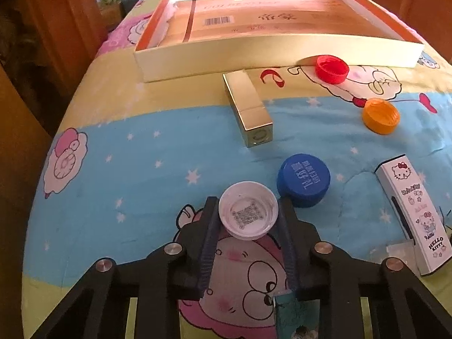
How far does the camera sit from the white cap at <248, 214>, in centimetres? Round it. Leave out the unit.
12
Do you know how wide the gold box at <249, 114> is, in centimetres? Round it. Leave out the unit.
2
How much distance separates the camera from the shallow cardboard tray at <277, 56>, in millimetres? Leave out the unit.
196
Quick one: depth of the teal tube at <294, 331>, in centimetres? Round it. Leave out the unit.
8
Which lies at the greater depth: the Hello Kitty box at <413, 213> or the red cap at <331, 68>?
red cap
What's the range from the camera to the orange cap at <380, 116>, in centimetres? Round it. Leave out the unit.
16
